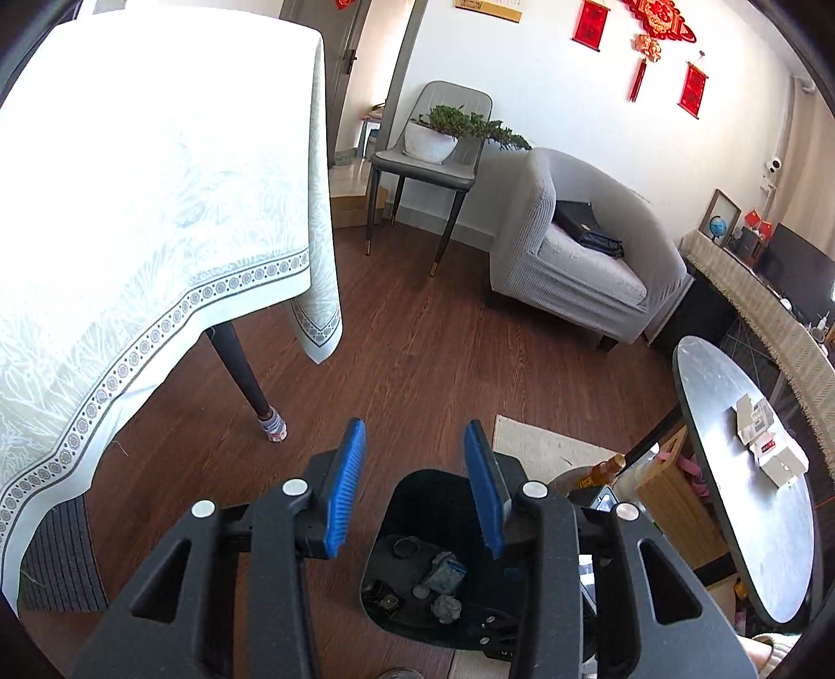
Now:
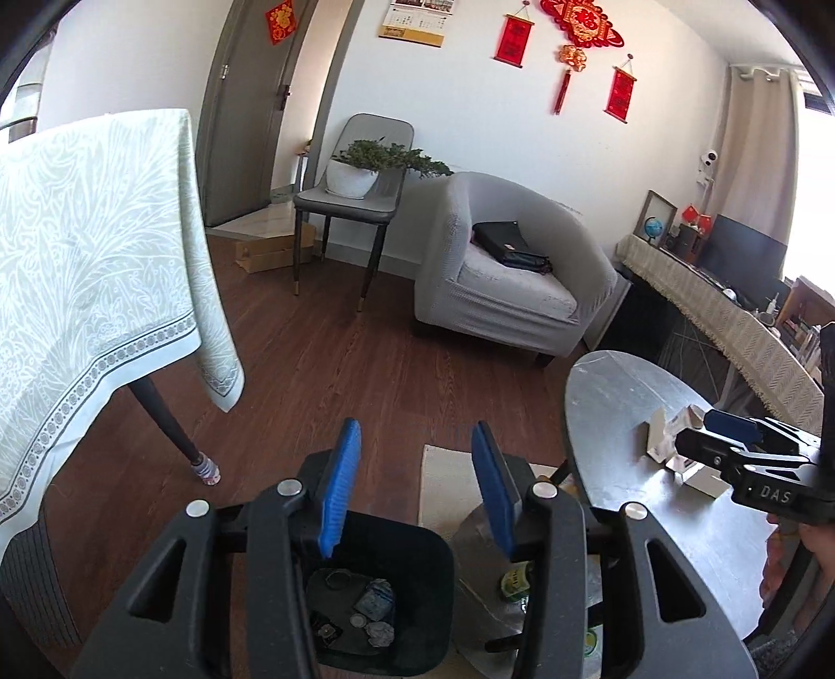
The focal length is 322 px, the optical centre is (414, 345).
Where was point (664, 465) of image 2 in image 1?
[748, 448]
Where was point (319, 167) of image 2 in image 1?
[393, 130]
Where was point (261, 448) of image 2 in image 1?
[332, 406]
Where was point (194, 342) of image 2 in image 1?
[306, 282]
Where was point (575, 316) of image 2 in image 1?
[644, 304]
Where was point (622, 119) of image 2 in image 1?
[694, 114]
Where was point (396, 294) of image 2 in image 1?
[468, 263]
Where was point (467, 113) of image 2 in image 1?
[546, 91]
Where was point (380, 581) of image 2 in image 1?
[446, 553]
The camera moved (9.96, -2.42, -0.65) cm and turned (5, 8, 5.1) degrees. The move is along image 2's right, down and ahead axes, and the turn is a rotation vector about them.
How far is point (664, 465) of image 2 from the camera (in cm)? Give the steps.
Same point in image 1: (748, 448)
Lens distortion: too large to triangulate
Depth ≈ 25.3 cm
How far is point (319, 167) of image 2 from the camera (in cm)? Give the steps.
Same point in image 1: (393, 130)
Lens distortion: too large to triangulate
Depth ≈ 143.6 cm
